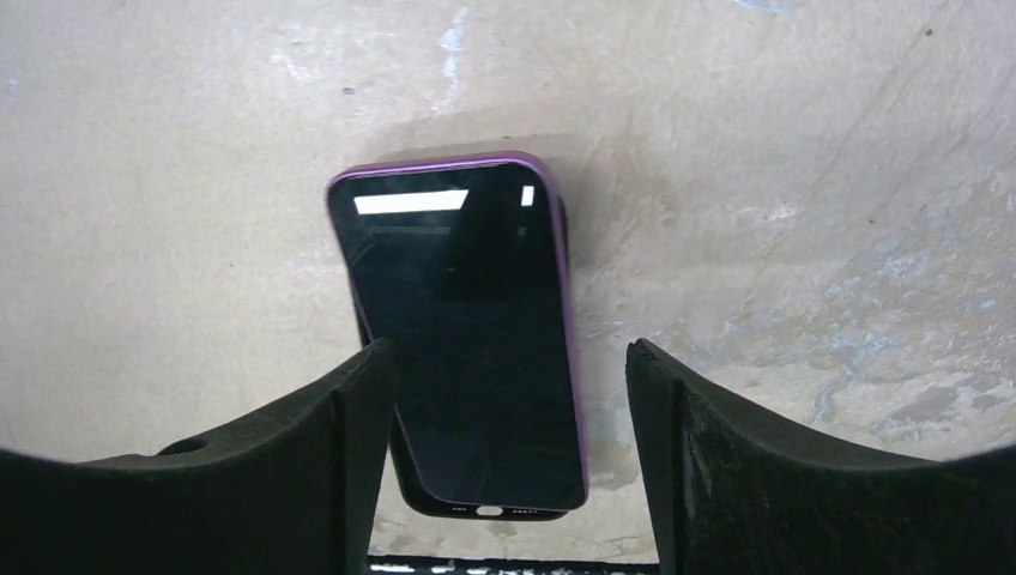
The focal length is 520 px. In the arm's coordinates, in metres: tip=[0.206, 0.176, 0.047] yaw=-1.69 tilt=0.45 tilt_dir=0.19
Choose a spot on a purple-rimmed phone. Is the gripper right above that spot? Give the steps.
Purple-rimmed phone: at (461, 347)
Where the gripper would land: (520, 319)
Error right in the image ≈ -0.021 m
Error up in the image ≈ -0.014 m
Image right, in the arm's axes = (cos(yaw), sin(yaw)) = (cos(-1.69), sin(-1.69)) = (-0.119, -0.993)
Image up, in the arm's axes = (-sin(yaw), cos(yaw)) = (0.993, -0.119)
Move = error right × image right + error up × image up = -0.021 × (-0.119, -0.993) + (-0.014) × (0.993, -0.119) = (-0.011, 0.023) m
New position = tip + move = (0.206, 0.176) + (-0.011, 0.023) = (0.195, 0.199) m
Distance to move = √((-0.011)² + 0.023²) = 0.025 m
Lined up (within 0.02 m)? 0.025 ≥ 0.02, so no
